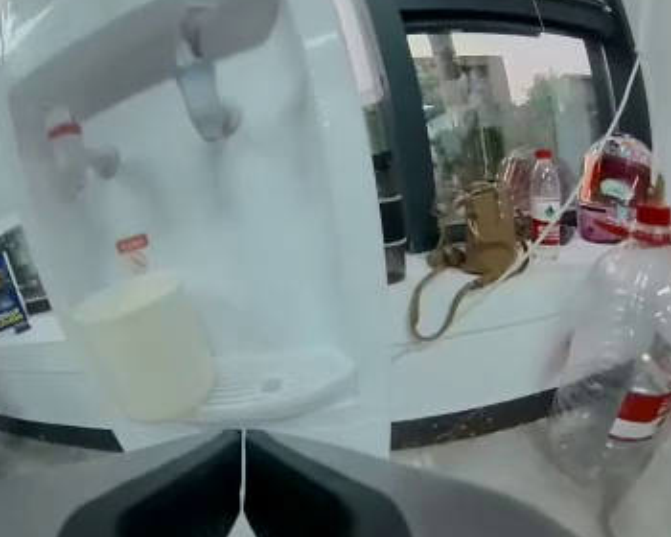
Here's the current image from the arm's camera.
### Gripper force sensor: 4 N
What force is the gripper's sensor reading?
4 N

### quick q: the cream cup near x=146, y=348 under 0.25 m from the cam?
Yes.

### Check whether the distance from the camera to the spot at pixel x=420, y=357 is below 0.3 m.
No.

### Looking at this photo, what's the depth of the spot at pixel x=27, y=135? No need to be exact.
It's about 0.15 m away.

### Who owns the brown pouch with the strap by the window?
I can't tell from the photo who owns the pouch.

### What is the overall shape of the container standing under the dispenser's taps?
Roughly cylindrical

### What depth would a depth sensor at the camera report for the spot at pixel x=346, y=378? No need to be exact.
The camera is 0.22 m from the spot at pixel x=346, y=378.

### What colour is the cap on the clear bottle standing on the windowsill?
Red

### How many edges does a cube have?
Twelve edges

